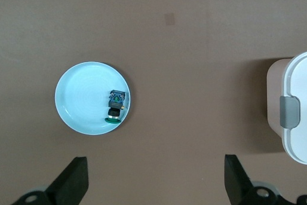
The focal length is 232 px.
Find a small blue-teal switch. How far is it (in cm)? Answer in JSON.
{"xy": [117, 103], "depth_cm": 56.2}
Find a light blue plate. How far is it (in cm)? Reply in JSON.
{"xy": [80, 99], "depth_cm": 58.6}
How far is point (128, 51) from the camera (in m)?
0.583
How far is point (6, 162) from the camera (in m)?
0.596
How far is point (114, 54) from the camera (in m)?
0.582
